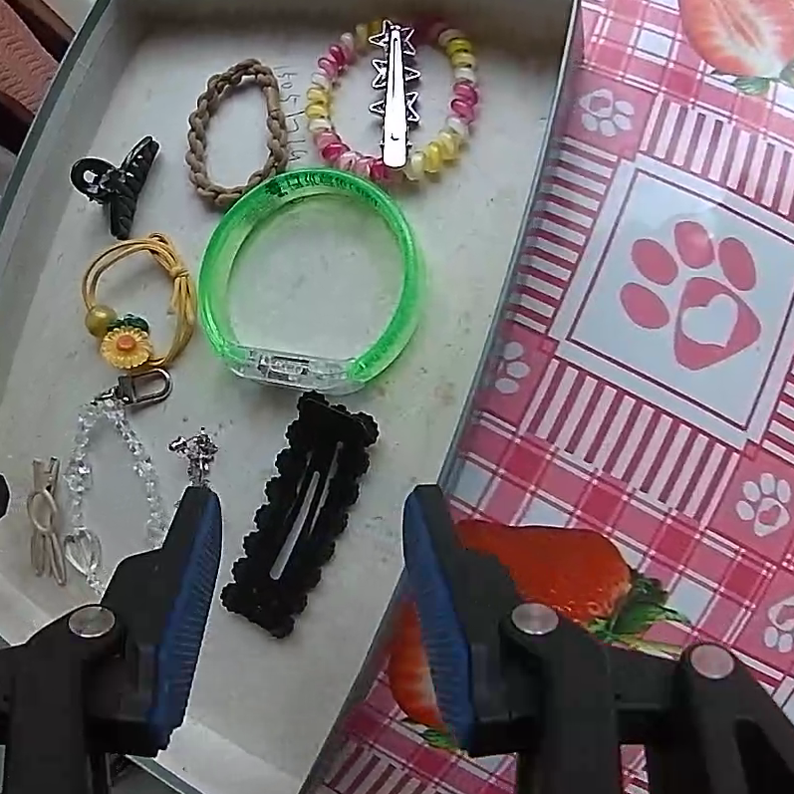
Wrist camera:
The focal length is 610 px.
<question>Would a 1.2cm slot accommodate the black hair clip at (x=322, y=464) widthwise?</question>
<answer>no</answer>
